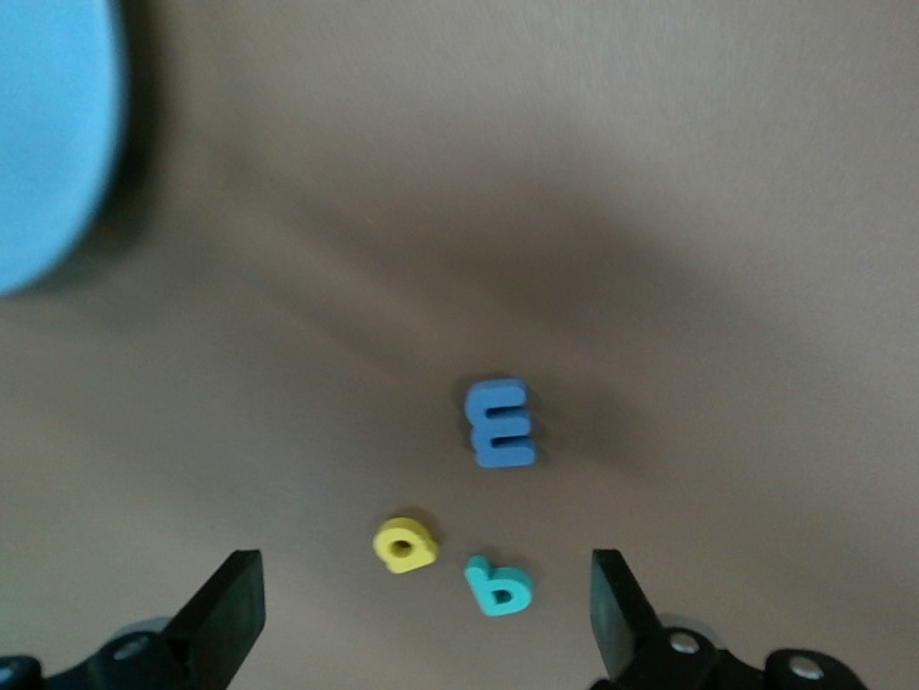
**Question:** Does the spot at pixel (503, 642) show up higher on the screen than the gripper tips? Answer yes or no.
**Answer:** no

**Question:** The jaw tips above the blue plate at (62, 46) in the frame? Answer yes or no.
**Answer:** no

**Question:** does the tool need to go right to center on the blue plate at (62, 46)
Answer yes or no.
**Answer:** no

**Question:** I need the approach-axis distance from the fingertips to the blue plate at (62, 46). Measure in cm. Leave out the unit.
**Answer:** 3.2

